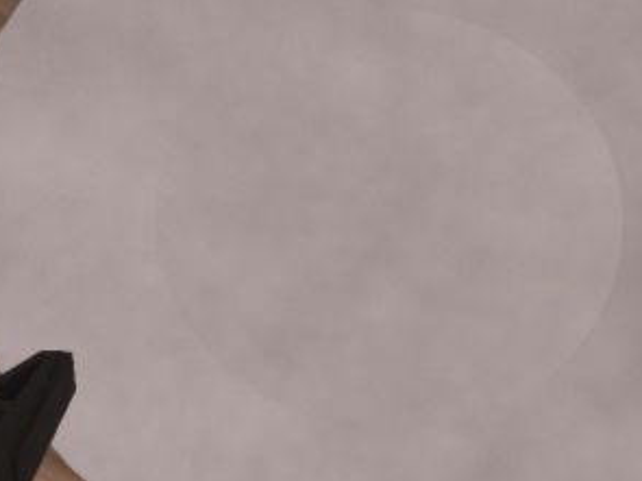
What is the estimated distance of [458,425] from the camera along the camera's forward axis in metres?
0.327

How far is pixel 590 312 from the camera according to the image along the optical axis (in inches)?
11.99

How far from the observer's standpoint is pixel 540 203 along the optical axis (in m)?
0.290

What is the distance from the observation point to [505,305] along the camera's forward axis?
306 mm

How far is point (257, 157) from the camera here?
0.291m

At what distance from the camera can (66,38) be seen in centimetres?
26.4
